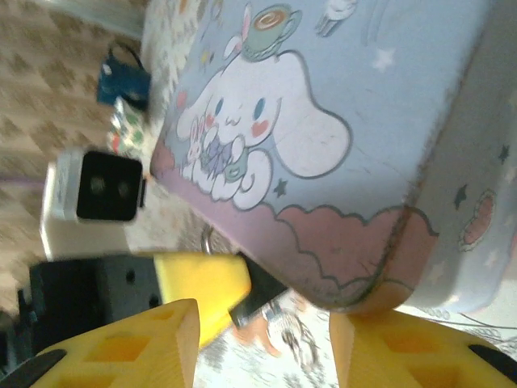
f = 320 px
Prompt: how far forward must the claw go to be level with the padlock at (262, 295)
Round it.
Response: 4 cm

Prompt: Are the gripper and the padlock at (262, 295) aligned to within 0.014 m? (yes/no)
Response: no

